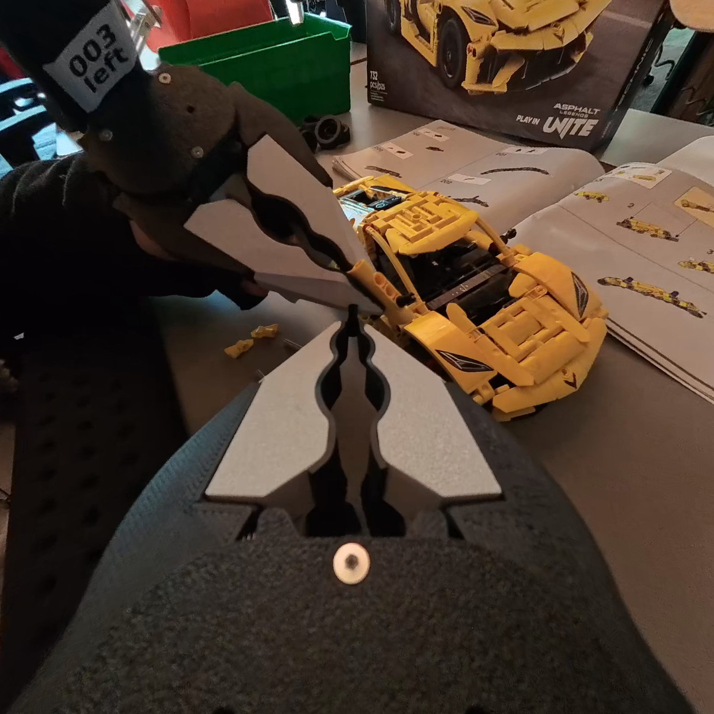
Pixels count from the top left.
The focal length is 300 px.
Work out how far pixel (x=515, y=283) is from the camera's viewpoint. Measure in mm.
200 millimetres
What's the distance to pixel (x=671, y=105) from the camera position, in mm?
1059 millimetres
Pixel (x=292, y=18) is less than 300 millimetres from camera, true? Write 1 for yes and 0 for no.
0
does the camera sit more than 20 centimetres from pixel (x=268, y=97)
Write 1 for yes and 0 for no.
1
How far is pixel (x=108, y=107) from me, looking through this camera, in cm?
14.1 centimetres
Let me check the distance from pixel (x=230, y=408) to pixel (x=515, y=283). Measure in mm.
193 millimetres
